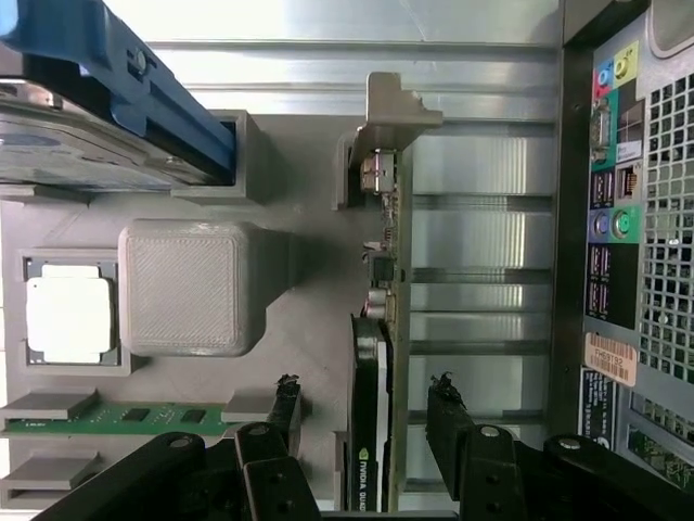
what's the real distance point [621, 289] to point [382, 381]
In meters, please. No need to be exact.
0.12 m
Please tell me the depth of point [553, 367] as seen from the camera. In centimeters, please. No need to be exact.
22 cm
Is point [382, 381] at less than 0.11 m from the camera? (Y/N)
N
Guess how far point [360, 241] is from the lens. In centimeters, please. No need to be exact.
23 cm
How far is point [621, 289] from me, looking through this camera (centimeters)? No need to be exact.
19 cm
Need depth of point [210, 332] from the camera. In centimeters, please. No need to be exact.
9 cm
